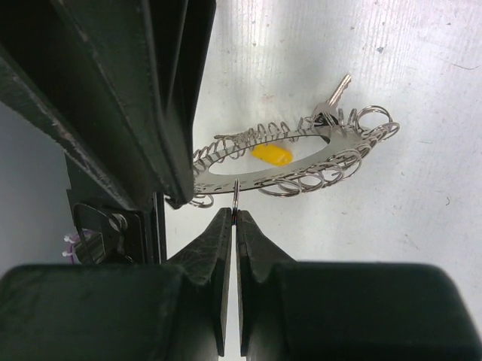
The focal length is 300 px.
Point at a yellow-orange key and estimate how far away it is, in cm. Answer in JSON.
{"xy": [269, 153], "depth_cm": 31.6}
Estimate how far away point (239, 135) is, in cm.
32.6
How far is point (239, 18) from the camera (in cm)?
28.2
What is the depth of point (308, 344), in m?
0.028
